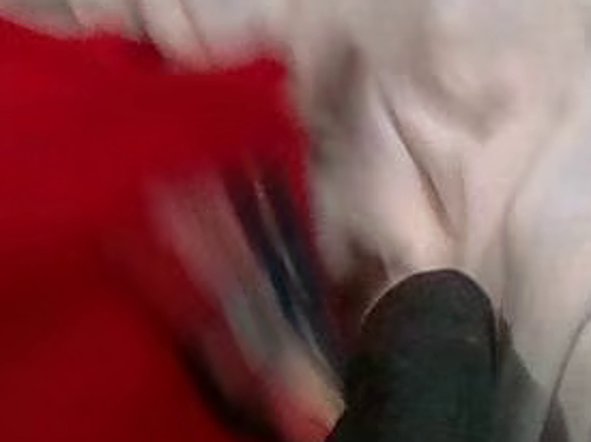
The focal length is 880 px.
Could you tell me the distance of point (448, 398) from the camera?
65mm

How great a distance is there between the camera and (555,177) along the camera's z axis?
0.095 metres

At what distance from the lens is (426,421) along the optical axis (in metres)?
0.063

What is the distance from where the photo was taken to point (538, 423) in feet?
0.238

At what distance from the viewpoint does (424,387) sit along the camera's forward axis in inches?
2.59

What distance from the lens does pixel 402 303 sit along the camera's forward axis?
0.244 ft

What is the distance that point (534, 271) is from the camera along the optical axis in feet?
0.267
